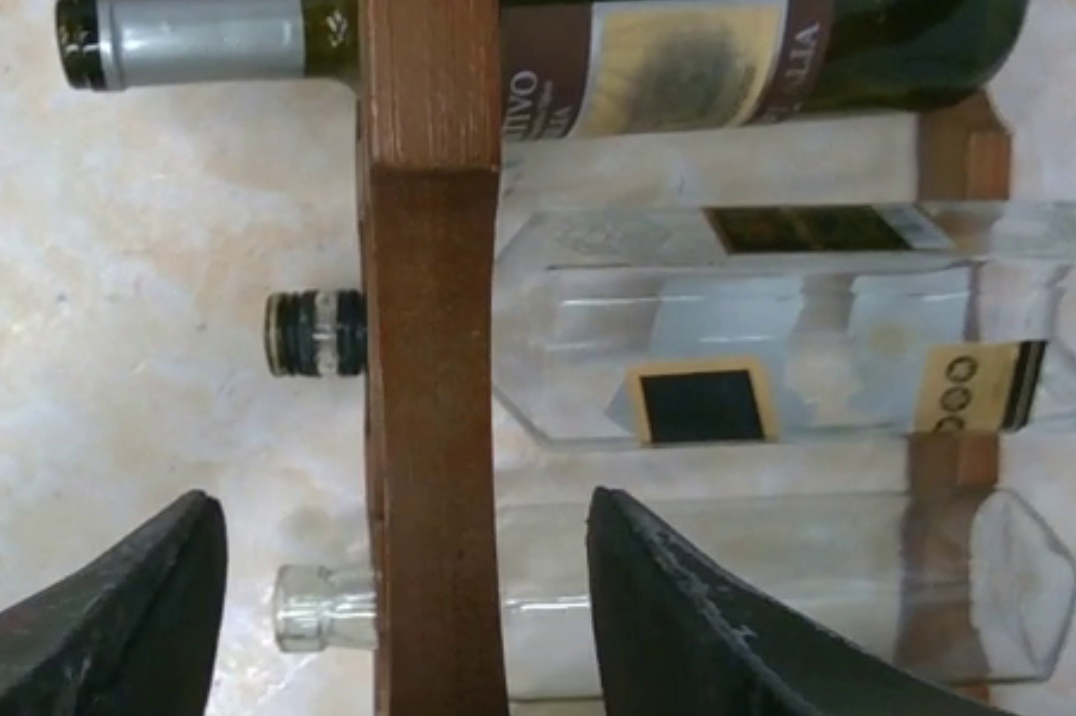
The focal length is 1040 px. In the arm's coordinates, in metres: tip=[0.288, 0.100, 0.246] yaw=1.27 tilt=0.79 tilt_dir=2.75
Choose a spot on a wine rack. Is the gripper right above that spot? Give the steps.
Wine rack: pixel (421, 387)
Spot straight below the gripper: (407, 512)
Error right in the picture: about 0.000 m
Error up in the picture: about 0.019 m
Picture right, in the arm's axes = (cos(yaw), sin(yaw)) = (cos(1.27), sin(1.27)) = (0.296, 0.955)
Picture up, in the arm's axes = (-sin(yaw), cos(yaw)) = (-0.955, 0.296)
Move = error right * picture right + error up * picture up = 0.000 * (0.296, 0.955) + 0.019 * (-0.955, 0.296) = (-0.018, 0.006) m
Target = tip + move = (0.288, 0.100) + (-0.018, 0.006) = (0.270, 0.106) m
Distance to move = sqrt((-0.018)^2 + 0.006^2) = 0.019 m
Lined up (within 0.02 m)? 0.019 < 0.02, so yes
